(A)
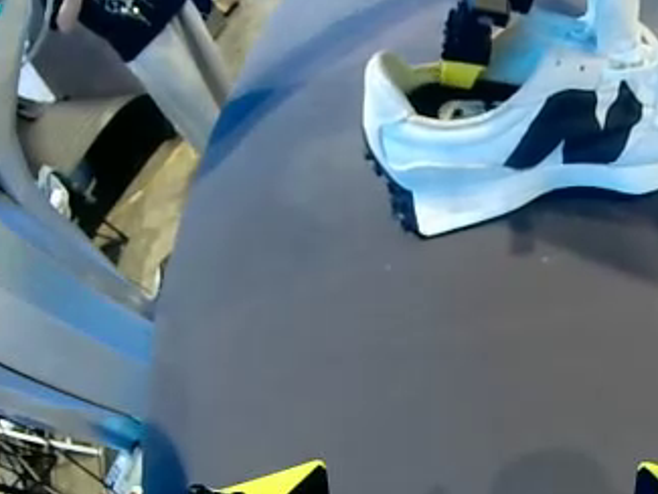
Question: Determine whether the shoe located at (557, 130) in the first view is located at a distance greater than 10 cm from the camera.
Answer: Yes.

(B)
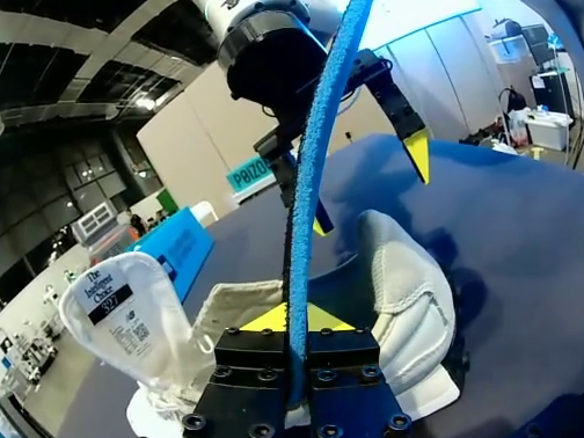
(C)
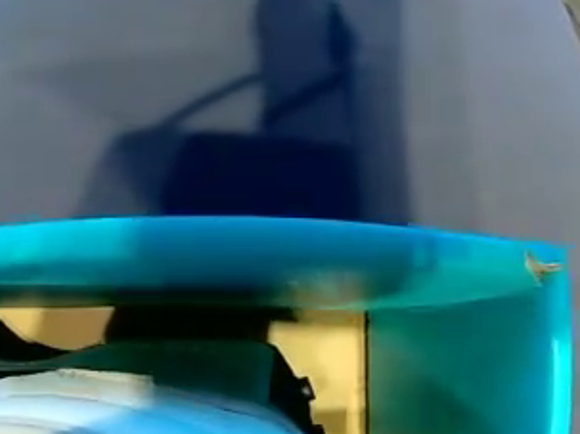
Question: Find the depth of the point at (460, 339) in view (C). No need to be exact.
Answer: 12 cm, roughly.

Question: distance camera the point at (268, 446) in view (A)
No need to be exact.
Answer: It's 28 cm away.

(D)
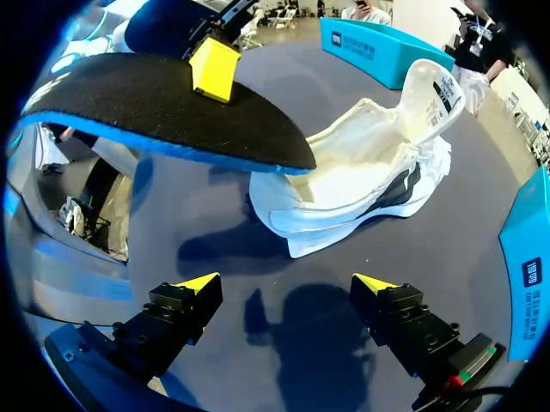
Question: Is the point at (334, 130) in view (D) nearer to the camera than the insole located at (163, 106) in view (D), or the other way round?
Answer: The closer one is the insole located at (163, 106) in view (D).

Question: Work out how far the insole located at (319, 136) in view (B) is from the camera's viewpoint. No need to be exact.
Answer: 7 cm from the camera.

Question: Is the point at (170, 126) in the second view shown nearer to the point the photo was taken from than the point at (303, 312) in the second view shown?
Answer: No.

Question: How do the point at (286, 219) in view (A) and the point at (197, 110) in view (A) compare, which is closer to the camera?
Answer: It looks like the point at (286, 219) in view (A) is nearer.

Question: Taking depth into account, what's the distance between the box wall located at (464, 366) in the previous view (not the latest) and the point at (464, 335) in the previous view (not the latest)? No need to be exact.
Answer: Somewhere around 1 cm.

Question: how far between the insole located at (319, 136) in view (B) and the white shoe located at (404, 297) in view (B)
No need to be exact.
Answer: approx 8 cm

